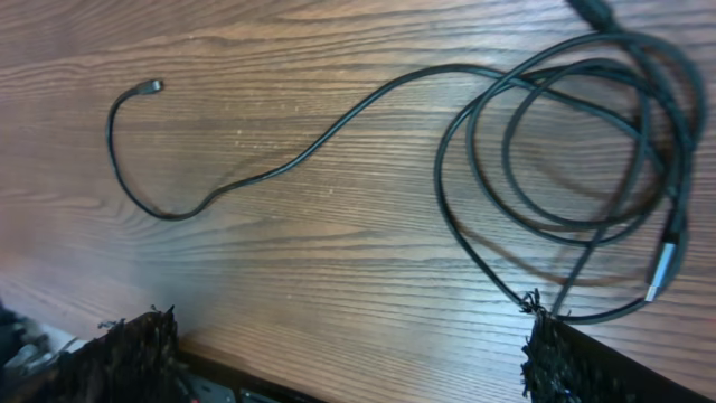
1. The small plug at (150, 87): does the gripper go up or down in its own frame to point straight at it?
up
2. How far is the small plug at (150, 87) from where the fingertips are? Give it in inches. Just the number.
13.3
